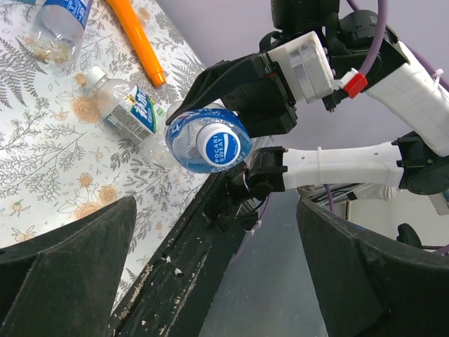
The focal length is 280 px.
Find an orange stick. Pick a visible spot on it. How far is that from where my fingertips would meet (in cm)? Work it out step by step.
Where the fingertips would meet: at (216, 204), depth ~ 14.9 cm
Orange stick: at (137, 38), depth ~ 53.3 cm
Ahead = object depth - fingertip depth = 53.3 - 14.9 = 38.4 cm
Right of the fingertips ~ -15.8 cm
Down from the fingertips ~ -27.6 cm
Total distance = sqrt(ahead**2 + right**2 + down**2) = sqrt(38.4**2 + (-15.8)**2 + (-27.6)**2) = 49.9 cm
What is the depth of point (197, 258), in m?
0.493
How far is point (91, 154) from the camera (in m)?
0.412
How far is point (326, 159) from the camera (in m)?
0.487
